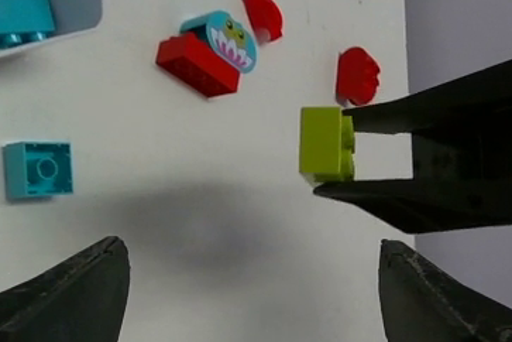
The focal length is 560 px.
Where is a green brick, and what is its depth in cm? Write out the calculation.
Pixel: (327, 130)
Edges: (327, 108), (327, 181)
Apparent span = 181 − 108 = 73 px
Actual span ≈ 3.5 cm
Distance = focal length × actual span ÷ apparent span = 560 × 3.5 ÷ 73 = 26.8 cm
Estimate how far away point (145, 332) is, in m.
0.407
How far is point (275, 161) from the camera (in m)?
0.547
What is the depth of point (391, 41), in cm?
78.9
